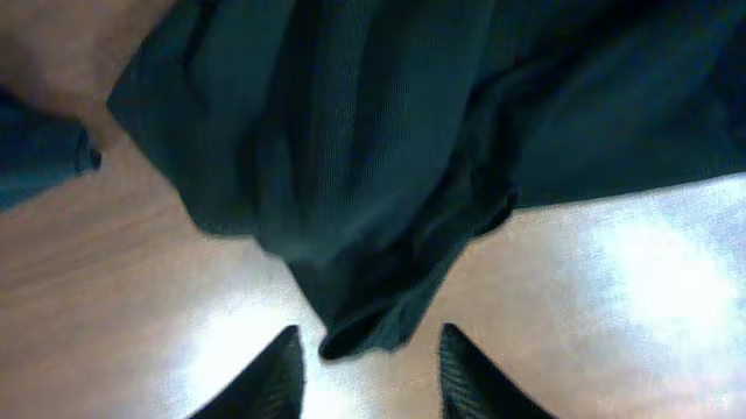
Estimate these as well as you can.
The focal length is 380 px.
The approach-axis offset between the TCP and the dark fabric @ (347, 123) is 10.1 cm.
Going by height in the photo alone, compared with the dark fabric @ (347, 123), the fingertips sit lower.
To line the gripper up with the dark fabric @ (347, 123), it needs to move 1.1 cm left.
